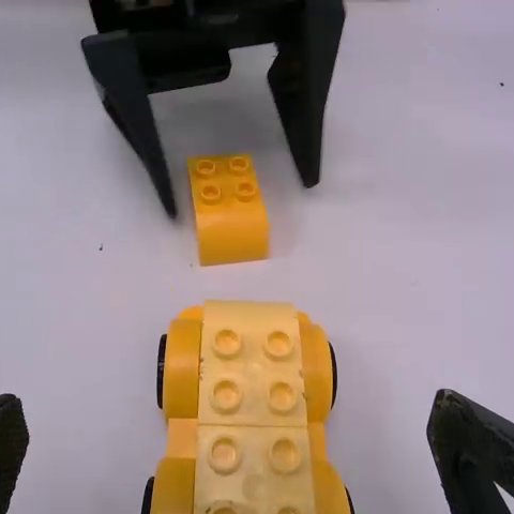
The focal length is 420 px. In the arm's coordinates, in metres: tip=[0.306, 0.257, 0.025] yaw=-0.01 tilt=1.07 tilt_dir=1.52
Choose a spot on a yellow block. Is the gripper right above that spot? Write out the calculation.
Yellow block: pixel (232, 224)
Where the gripper would land: (220, 441)
Error right in the image ≈ 0.006 m
Error up in the image ≈ 0.095 m
Image right, in the arm's axes = (cos(yaw), sin(yaw)) = (cos(-0.01), sin(-0.01)) = (1.000, -0.010)
Image up, in the arm's axes = (-sin(yaw), cos(yaw)) = (0.010, 1.000)
Move = error right × image right + error up × image up = 0.006 × (1.000, -0.010) + 0.095 × (0.010, 1.000) = (0.007, 0.095) m
New position = tip + move = (0.306, 0.257) + (0.007, 0.095) = (0.313, 0.352) m
Distance to move = √(0.007² + 0.095²) = 0.095 m
Lined up (within 0.02 m)? 0.095 ≥ 0.02, so no
